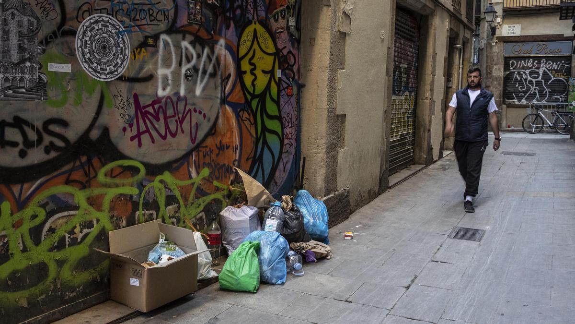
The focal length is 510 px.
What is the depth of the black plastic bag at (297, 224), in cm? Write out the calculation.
Opposite edges: (293, 205), (292, 242)
Actual size: about 36.0 cm
Apparent size = sqrt((293 - 292)^2 + (242 - 205)^2) = 37 px
Depth = focal length * actual size / apparent size = 510 * 36.0 / 37 = 496.2 cm
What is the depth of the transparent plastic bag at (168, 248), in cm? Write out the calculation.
Opposite edges: (159, 239), (186, 254)
Actual size: about 24.1 cm
Apparent size = sqrt((186 - 159)^2 + (254 - 239)^2) = 31 px
Depth = focal length * actual size / apparent size = 510 * 24.1 / 31 = 396.5 cm
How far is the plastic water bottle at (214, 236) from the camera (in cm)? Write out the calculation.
Opposite edges: (212, 217), (217, 260)
Actual size: about 39.2 cm
Apparent size = sqrt((217 - 212)^2 + (260 - 217)^2) = 43 px
Depth = focal length * actual size / apparent size = 510 * 39.2 / 43 = 464.9 cm
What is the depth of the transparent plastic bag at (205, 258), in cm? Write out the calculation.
Opposite edges: (198, 232), (203, 279)
Actual size: about 39.4 cm
Apparent size = sqrt((203 - 198)^2 + (279 - 232)^2) = 47 px
Depth = focal length * actual size / apparent size = 510 * 39.4 / 47 = 427.5 cm
